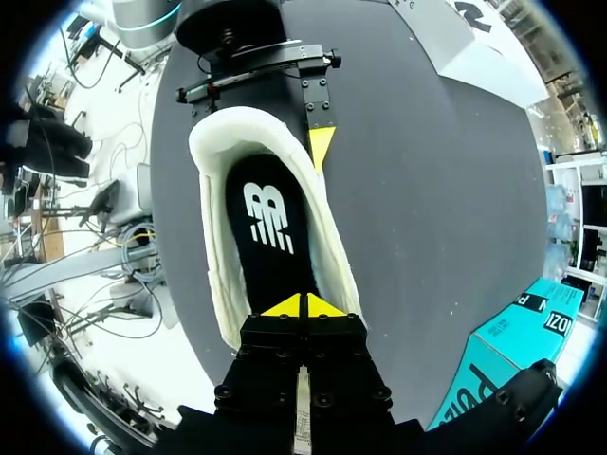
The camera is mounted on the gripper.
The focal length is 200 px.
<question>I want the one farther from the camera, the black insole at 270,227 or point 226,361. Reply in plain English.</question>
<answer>Comparing point 226,361 and the black insole at 270,227, the more distant object is point 226,361.</answer>
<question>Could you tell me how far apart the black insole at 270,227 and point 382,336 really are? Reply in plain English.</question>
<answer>In the real scene, the black insole at 270,227 and point 382,336 are separated by 18.1 centimeters, point to point.</answer>
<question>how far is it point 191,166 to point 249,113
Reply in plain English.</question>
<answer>The 3D distance between point 191,166 and point 249,113 comes to 15.6 centimeters.</answer>
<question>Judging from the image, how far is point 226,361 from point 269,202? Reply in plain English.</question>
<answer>The real-world distance between point 226,361 and point 269,202 is approximately 21.9 centimeters.</answer>
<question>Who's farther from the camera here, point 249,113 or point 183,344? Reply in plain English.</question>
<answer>Looking at point 249,113 and point 183,344, the one further back is point 183,344.</answer>
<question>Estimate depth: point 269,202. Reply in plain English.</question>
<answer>In camera coordinates, point 269,202 has a depth of 14.8 centimeters.</answer>
